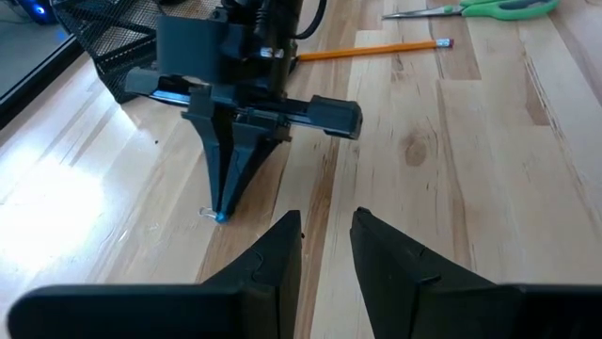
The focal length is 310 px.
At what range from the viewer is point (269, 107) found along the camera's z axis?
0.212 metres

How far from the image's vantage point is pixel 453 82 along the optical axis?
11.80 inches

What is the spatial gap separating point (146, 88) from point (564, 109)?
1.128 ft

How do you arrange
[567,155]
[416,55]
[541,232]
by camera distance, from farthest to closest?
[416,55] > [567,155] > [541,232]

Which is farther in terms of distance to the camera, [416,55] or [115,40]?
[115,40]

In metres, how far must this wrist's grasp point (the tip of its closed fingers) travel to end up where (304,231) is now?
0.118

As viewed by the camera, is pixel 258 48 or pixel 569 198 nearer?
pixel 258 48

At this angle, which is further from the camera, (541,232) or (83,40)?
(83,40)

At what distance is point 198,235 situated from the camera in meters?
0.234

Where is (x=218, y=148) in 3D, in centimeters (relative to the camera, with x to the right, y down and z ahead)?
(-6.1, -1.7, 21.9)

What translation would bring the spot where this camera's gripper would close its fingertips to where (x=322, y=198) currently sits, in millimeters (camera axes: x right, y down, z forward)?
(5, 1, 130)

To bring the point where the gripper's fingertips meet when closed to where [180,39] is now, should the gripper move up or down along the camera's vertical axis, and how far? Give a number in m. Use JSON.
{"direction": "up", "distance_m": 0.087}

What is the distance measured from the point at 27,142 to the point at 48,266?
7.09 inches

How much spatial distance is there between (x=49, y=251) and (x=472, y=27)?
0.477 metres

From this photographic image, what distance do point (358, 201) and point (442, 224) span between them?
6.1 centimetres

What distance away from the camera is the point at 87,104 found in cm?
36.4

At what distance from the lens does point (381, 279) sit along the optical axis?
0.078 m

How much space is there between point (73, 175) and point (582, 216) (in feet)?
1.379

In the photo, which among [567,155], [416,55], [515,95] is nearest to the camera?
[567,155]

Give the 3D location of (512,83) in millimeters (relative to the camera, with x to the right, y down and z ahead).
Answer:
(199, -85, 288)

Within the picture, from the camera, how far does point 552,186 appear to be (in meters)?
0.218

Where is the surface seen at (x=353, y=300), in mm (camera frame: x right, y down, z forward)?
(31, 81, 191)

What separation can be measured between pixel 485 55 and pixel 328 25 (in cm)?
19.1

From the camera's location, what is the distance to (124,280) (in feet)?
0.722

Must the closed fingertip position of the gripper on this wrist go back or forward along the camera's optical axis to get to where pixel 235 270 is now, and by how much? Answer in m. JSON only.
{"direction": "back", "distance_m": 0.046}

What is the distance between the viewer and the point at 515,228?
204 mm

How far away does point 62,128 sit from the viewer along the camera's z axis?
341 millimetres
